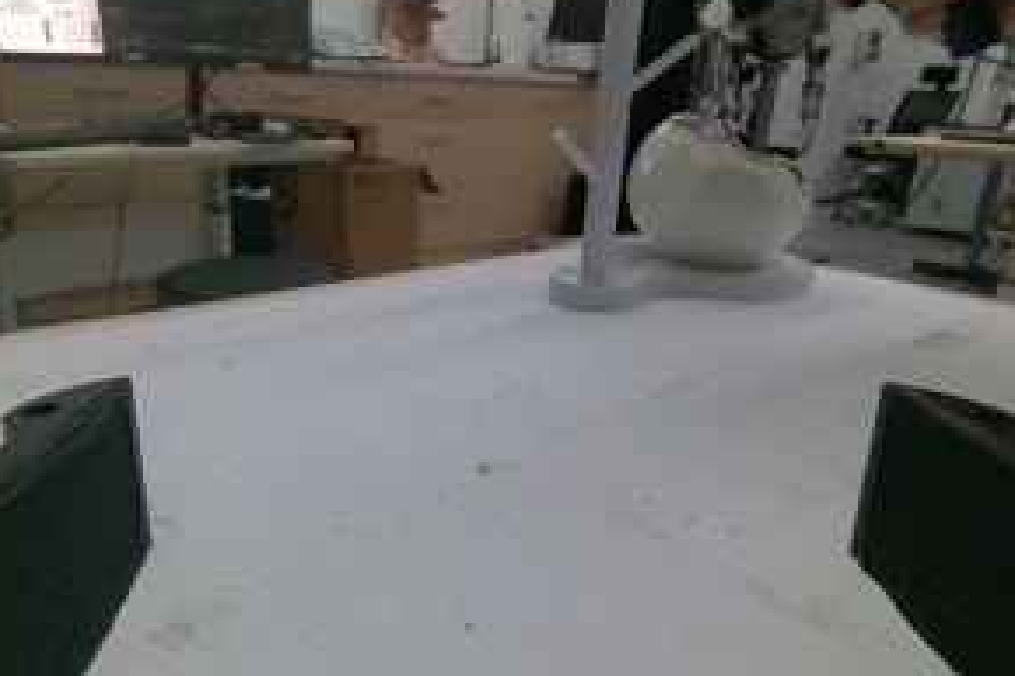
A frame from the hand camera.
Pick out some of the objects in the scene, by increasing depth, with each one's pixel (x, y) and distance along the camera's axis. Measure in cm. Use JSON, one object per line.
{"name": "black round stool", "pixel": [222, 278], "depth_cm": 126.5}
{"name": "cardboard box", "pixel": [127, 295], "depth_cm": 194.0}
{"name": "cardboard box", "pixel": [355, 215], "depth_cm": 219.4}
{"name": "computer monitor", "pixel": [925, 106], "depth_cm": 390.1}

